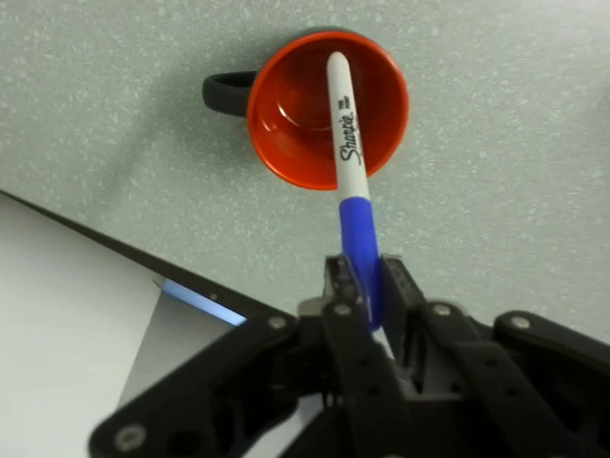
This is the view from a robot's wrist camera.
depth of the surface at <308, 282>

Around 41.9 centimetres.

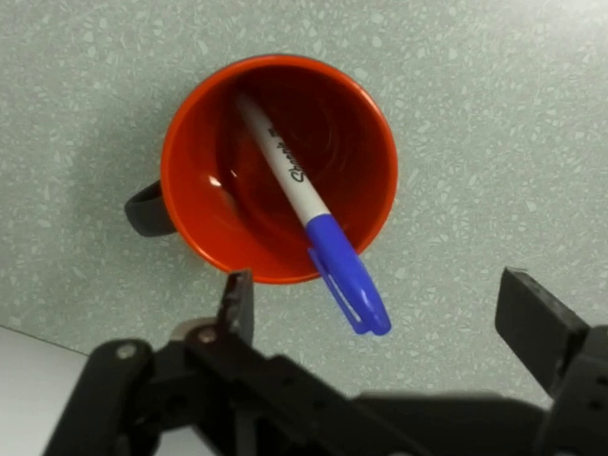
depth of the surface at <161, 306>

Around 29.1 centimetres.

